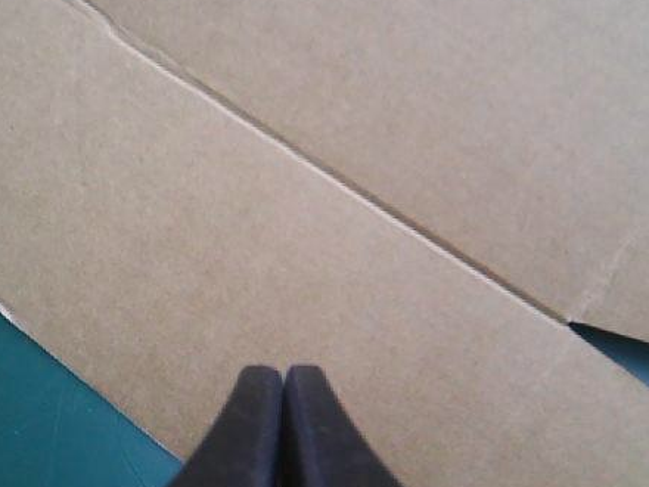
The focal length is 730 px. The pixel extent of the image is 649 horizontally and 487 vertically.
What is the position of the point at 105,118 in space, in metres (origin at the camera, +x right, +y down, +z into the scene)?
(-0.076, -0.044, 0.249)

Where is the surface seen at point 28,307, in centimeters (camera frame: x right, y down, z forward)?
(-9.7, 2.1, 23.4)

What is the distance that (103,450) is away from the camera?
0.733ft

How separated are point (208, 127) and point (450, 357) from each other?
0.110 meters

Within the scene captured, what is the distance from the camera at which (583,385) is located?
22.4 centimetres

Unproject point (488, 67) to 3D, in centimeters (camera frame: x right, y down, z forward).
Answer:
(5.5, -5.9, 25.0)

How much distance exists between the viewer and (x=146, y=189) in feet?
0.795

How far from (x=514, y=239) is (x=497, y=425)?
5.7 cm

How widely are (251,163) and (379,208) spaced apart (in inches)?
1.79

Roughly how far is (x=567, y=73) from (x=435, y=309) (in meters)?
0.090

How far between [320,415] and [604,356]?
5.92 inches

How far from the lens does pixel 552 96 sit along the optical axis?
0.801ft

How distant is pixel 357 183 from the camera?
0.792ft

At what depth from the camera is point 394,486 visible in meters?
0.085

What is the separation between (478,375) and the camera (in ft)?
0.741

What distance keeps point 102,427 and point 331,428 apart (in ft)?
0.492

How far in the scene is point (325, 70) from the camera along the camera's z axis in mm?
249

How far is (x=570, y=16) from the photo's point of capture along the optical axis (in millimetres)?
250
